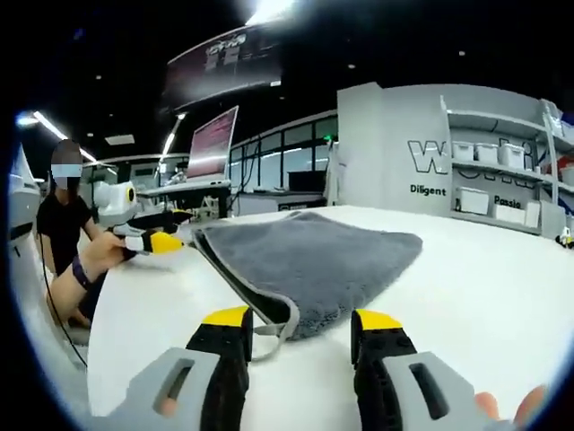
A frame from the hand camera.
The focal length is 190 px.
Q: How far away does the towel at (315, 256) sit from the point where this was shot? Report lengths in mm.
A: 264 mm
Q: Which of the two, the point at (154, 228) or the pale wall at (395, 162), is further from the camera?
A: The pale wall at (395, 162)
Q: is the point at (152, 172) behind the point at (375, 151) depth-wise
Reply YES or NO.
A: YES
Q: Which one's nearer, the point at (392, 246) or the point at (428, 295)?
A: The point at (428, 295)
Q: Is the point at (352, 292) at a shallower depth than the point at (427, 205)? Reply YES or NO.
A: YES
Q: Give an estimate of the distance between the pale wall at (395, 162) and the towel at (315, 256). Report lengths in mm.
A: 2716 mm
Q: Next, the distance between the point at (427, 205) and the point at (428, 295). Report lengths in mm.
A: 2612 mm
